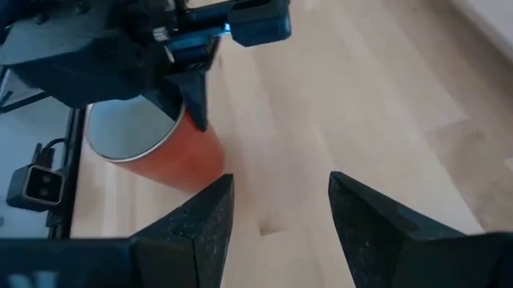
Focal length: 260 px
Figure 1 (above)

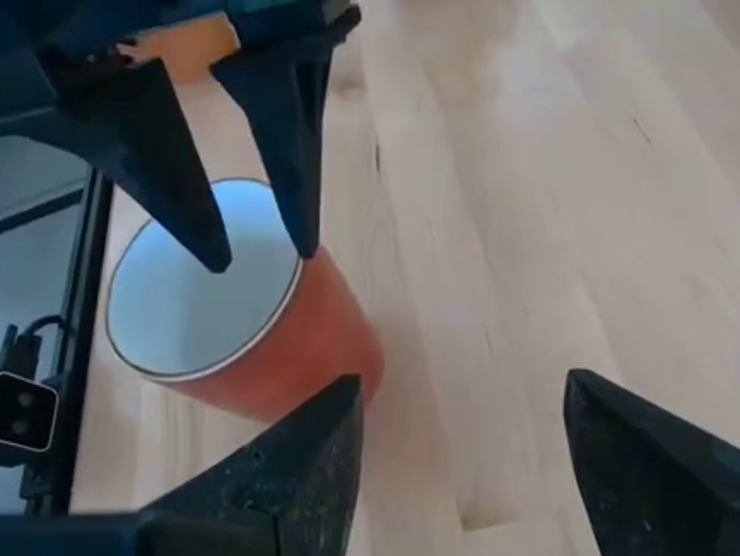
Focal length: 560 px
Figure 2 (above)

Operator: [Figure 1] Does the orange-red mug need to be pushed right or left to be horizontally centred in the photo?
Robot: right
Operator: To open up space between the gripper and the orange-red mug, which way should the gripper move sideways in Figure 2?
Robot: right
